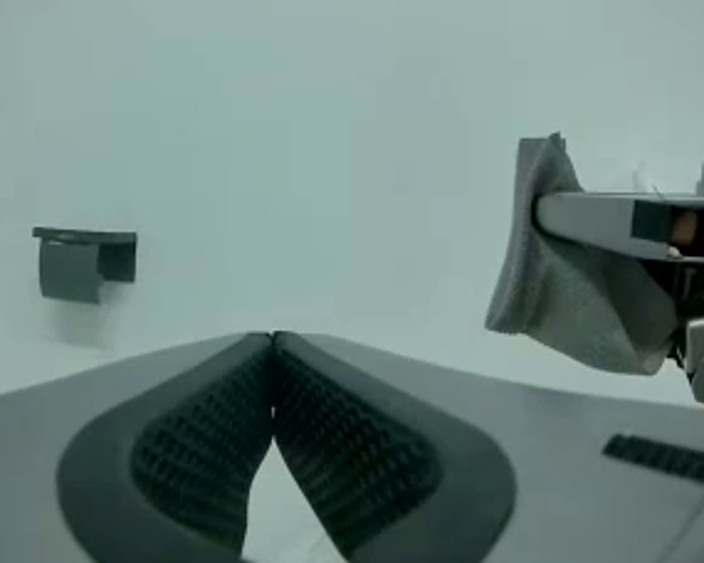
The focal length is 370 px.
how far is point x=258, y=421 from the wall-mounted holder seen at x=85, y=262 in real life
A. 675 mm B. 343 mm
A
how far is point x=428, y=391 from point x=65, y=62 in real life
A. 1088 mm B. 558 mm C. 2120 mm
A
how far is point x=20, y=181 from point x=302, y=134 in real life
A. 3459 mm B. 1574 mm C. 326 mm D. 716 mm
D
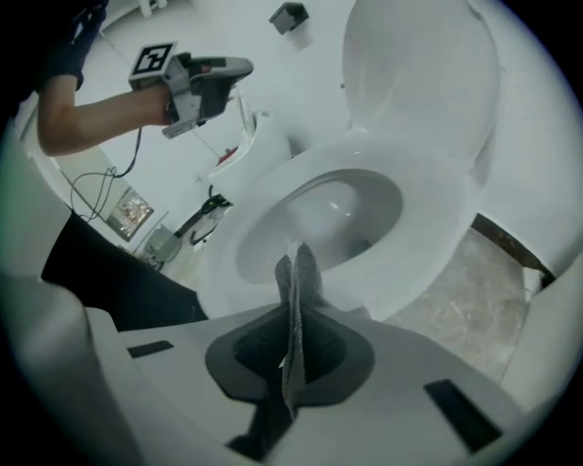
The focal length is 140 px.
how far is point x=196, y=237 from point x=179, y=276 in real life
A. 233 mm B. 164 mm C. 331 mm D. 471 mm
D
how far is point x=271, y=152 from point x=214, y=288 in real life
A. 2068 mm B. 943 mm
B
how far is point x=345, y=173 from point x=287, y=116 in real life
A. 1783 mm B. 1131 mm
B
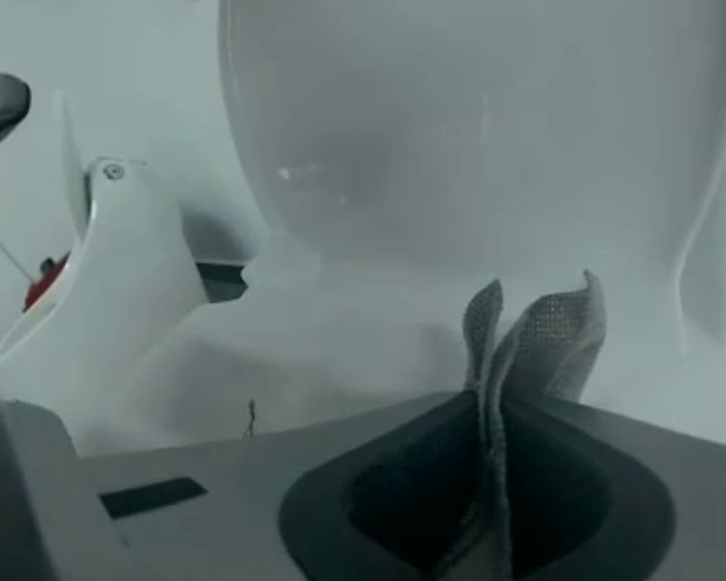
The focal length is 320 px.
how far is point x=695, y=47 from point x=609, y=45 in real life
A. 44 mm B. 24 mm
A
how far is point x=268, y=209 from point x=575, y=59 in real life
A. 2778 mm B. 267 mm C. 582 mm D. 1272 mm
B
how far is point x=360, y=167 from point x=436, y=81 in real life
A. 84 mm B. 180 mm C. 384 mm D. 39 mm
A
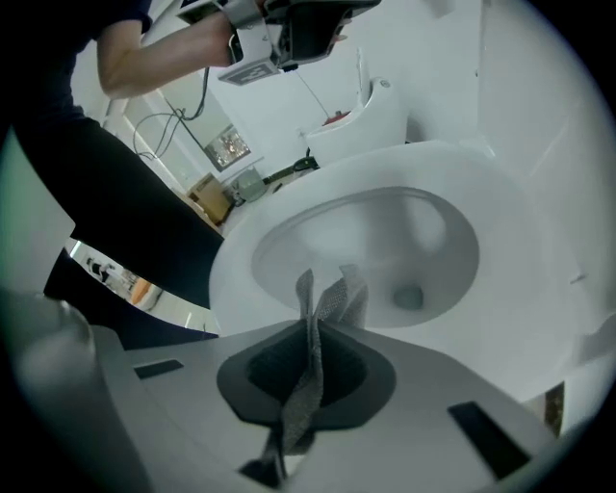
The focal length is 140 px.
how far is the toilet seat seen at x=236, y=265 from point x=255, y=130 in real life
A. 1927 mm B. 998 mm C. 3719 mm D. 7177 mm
A
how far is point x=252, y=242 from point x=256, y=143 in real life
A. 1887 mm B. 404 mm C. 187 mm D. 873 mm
A
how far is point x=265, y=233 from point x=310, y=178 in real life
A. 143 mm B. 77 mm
A
